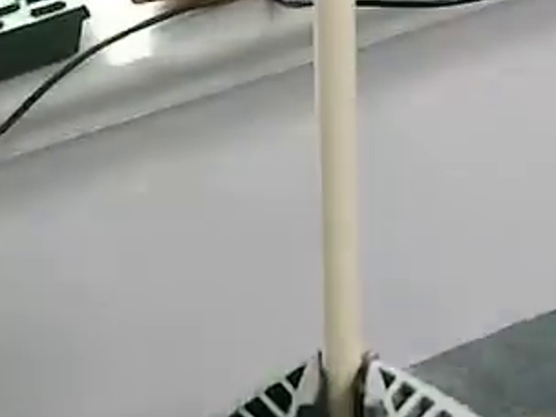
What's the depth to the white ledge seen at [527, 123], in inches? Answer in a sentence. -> Measured from the camera, the white ledge seen at [527, 123] is 18.6 in away.
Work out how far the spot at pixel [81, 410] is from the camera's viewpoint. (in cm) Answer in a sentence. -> The spot at pixel [81, 410] appears at a camera distance of 50.7 cm.
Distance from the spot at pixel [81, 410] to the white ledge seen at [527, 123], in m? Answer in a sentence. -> The white ledge seen at [527, 123] and the spot at pixel [81, 410] are 0.315 m apart.
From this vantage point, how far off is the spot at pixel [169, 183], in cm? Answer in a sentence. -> From the lens, the spot at pixel [169, 183] is about 44.0 cm away.
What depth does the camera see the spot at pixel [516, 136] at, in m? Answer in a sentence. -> The estimated depth of the spot at pixel [516, 136] from the camera is 0.476 m.
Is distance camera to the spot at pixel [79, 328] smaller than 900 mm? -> Yep.
